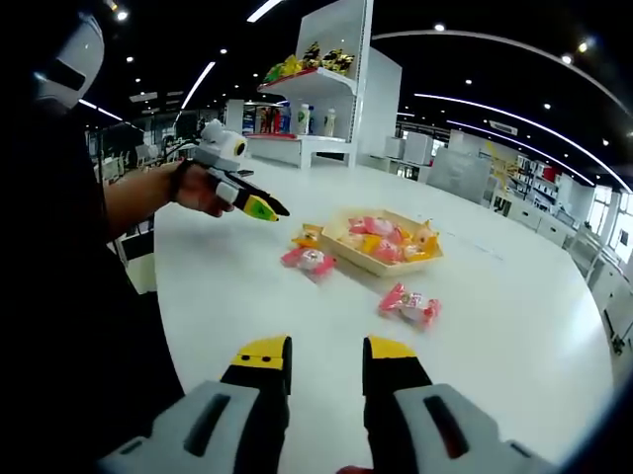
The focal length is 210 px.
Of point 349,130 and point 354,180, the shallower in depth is point 354,180.
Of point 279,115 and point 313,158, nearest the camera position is point 279,115.
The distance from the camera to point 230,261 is 11.0 inches.
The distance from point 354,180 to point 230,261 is 27.0 inches.
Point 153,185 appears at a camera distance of 10.1 inches.
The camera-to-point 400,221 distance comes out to 16.2 inches.
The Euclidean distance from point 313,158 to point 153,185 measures 49.3 inches.
